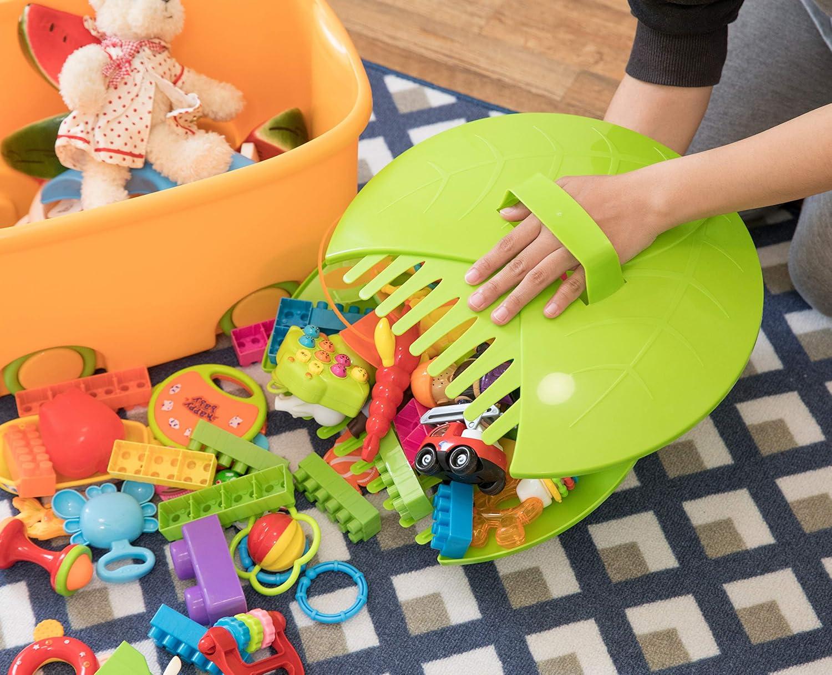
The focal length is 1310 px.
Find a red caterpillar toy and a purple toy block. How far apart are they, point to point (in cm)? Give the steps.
Red caterpillar toy: pixel (387, 382), depth ≈ 118.2 cm
Purple toy block: pixel (208, 572), depth ≈ 111.3 cm
Offset in the image plane ≈ 21.9 cm
Depth offset = 118.2 − 111.3 = 6.9 cm
Total distance = √(offset in the image plane² + depth offset²) = √(21.9² + 6.9²) = 23.0 cm
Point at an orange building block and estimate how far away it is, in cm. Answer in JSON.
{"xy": [94, 386], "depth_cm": 122.5}
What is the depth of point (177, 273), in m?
1.187
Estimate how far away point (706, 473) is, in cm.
125.0
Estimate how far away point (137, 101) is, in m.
1.223
